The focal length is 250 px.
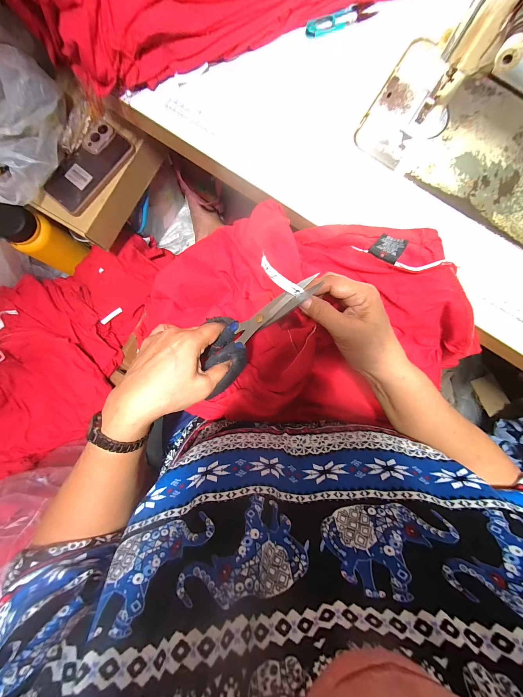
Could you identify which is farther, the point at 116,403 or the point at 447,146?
the point at 447,146

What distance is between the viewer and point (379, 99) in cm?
33.9

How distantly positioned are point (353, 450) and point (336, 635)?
0.13 meters

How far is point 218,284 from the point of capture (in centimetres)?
34.0

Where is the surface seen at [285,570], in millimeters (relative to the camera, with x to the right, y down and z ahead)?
(16, 154, 175)

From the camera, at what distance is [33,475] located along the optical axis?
0.40 m

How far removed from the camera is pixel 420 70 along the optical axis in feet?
1.11

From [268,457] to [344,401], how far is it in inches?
6.35

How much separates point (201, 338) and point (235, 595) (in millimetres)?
194

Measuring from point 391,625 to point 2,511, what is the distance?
18.38 inches

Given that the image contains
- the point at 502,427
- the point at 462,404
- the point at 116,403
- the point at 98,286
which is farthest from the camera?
the point at 462,404

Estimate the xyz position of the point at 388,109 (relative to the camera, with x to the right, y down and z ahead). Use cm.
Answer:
(17.0, -32.0, 33.9)

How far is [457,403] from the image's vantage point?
0.89 meters

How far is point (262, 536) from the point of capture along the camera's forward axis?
180 mm

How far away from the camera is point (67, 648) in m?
0.15

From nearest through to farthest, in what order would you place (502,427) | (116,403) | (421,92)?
1. (116,403)
2. (421,92)
3. (502,427)

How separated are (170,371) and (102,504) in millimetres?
147

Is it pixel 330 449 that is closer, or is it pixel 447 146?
pixel 330 449

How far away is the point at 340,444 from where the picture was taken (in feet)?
0.83

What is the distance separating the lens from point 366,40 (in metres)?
0.34

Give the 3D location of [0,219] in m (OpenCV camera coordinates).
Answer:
(-0.479, -0.237, 0.463)

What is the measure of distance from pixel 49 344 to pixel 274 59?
2.141 feet

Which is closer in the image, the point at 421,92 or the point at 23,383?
the point at 421,92
